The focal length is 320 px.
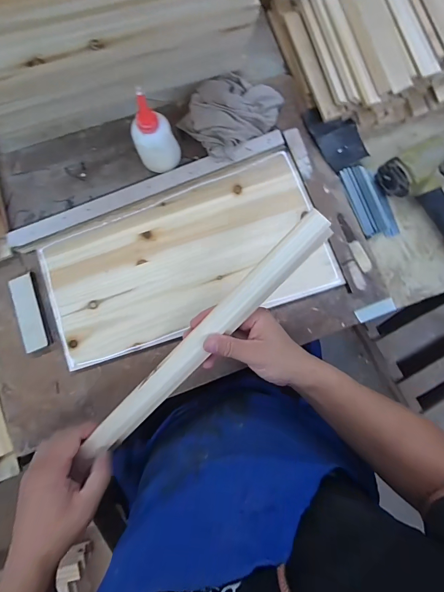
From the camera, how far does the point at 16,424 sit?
0.50 meters

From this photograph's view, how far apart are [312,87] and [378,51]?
11.0 centimetres

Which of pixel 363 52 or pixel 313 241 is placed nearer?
pixel 313 241

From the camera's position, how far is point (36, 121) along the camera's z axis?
1.671 ft

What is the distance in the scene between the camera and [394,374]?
1.11m

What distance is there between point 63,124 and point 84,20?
228mm

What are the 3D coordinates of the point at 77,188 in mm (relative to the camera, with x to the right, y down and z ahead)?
(-234, -180, 511)

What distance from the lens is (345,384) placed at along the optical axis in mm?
403

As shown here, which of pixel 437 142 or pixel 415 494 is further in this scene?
pixel 437 142

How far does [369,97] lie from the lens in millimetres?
455

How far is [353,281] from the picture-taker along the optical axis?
0.49 meters

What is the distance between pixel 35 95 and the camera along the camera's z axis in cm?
45.0

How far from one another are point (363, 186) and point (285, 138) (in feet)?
0.51

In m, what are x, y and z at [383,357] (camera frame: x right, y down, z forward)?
(0.548, 0.195, 1.098)

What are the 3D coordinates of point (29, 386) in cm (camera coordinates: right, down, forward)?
(-27.3, 12.2, 49.1)

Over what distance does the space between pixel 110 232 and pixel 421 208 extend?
0.51m

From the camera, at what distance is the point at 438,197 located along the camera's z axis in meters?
0.48

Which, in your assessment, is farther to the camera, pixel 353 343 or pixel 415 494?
pixel 353 343

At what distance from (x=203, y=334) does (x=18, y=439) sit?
0.32 meters

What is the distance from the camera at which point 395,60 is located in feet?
1.44

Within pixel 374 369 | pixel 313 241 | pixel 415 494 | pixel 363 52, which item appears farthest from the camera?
pixel 374 369

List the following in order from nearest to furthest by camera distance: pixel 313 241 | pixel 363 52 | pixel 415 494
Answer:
pixel 313 241, pixel 415 494, pixel 363 52
